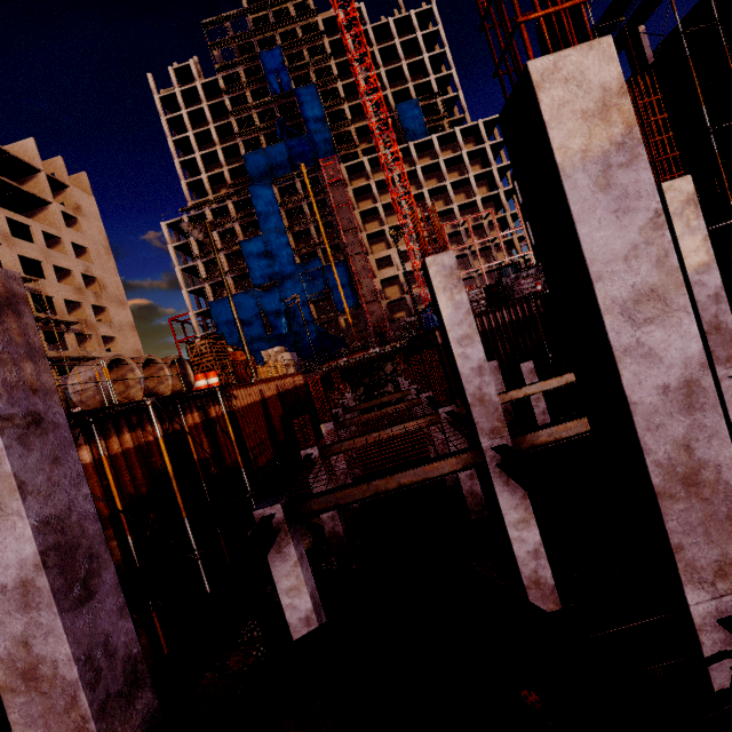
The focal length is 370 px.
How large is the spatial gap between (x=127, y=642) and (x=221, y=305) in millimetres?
62660

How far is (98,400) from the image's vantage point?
11.1 m

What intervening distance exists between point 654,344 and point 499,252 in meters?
69.5

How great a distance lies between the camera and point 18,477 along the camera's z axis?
2717 millimetres

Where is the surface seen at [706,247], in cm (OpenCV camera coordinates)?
(691, -241, 744)

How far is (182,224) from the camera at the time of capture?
23.6 m

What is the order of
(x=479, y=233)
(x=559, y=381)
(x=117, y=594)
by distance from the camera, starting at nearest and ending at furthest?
(x=117, y=594), (x=559, y=381), (x=479, y=233)

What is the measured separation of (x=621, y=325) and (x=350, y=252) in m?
59.3

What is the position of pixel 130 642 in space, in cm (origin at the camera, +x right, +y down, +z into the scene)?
(-207, 243, 322)

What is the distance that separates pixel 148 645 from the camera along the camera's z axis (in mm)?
8836

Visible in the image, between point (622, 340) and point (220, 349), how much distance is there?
20.7 metres

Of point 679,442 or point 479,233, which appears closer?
point 679,442

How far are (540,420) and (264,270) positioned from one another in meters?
52.9

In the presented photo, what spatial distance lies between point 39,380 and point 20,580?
154 cm

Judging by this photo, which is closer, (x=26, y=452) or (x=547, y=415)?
(x=26, y=452)

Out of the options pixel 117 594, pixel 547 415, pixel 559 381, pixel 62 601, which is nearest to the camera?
pixel 62 601

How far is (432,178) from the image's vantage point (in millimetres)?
65312

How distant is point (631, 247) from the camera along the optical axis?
256 centimetres

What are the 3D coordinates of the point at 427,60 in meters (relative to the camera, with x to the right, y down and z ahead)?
(10.83, -54.13, 64.75)

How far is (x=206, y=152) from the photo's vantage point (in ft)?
217

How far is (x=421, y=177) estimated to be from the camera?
61.3 m

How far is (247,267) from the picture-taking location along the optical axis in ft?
198

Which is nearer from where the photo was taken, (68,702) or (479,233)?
(68,702)
